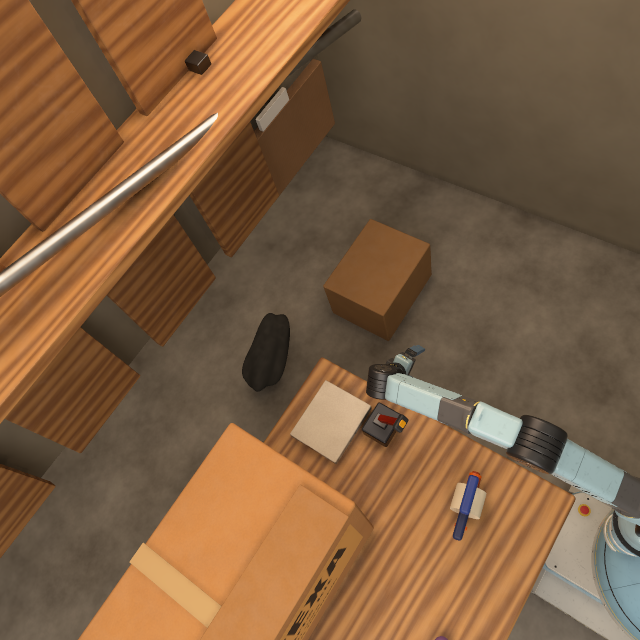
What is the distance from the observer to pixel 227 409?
10.141 feet

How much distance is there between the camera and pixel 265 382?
2.97m

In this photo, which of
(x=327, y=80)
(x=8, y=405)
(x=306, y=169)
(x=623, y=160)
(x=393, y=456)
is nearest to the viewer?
(x=8, y=405)

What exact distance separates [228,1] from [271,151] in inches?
23.76

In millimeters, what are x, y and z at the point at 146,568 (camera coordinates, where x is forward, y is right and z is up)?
(1615, -465, -666)

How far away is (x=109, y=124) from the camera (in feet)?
5.32

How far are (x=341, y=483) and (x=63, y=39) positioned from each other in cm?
156.5

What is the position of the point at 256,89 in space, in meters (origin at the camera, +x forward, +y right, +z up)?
(1.684, -0.177, 0.644)

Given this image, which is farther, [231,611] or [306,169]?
[306,169]

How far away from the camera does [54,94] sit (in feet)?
4.76

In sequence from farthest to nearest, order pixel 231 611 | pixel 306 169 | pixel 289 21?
pixel 306 169
pixel 289 21
pixel 231 611

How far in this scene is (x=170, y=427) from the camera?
310.6 cm

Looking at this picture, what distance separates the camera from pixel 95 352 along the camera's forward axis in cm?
196.8

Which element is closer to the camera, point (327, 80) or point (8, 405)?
point (8, 405)

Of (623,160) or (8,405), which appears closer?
(8,405)

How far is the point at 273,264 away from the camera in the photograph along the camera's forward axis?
343.4 centimetres

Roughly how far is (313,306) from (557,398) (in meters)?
1.30

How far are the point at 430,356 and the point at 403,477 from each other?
1.06 m

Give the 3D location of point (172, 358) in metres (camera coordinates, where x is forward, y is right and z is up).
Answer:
(3.285, -0.803, -0.210)

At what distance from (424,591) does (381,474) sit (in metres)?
0.39

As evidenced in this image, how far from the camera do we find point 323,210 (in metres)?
3.54

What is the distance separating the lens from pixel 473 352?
2978 millimetres

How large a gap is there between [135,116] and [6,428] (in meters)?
1.07
